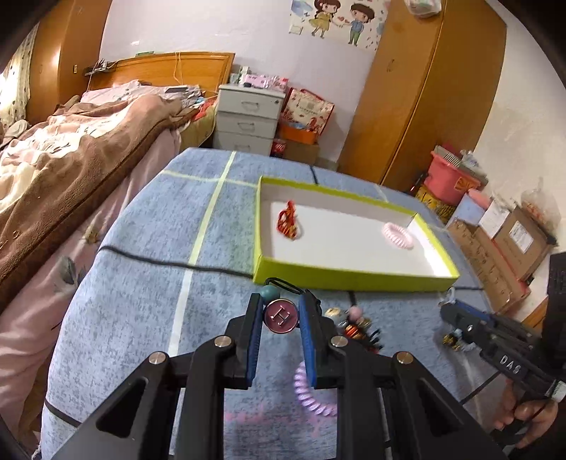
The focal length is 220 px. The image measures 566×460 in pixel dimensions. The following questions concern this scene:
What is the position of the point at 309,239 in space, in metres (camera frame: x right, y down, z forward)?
(0.035, -0.005, 0.252)

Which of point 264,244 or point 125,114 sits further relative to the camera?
point 125,114

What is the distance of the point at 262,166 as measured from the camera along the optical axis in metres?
0.369

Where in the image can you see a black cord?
(283, 283)

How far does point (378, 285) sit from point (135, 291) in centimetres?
22.7

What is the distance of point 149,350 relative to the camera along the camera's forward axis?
0.396 ft

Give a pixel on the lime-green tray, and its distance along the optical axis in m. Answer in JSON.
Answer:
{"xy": [354, 278], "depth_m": 0.191}

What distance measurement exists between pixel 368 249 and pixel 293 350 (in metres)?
0.171

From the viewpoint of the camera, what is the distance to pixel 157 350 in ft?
0.405

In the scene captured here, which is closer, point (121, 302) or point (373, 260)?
point (121, 302)

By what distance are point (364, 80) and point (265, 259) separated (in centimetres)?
186.9

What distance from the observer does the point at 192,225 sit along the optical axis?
0.732ft

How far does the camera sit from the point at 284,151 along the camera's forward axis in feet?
4.994

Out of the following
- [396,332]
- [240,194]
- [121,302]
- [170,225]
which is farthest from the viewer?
[240,194]

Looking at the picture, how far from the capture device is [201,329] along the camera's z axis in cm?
14.7

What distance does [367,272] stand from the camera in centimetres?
18.6

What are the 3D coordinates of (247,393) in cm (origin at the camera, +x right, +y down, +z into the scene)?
(-2.2, 10.2, 12.2)

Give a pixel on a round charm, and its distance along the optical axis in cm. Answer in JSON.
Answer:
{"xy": [280, 316], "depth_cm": 11.9}

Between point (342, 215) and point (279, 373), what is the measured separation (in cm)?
23.8

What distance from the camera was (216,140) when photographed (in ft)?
4.036
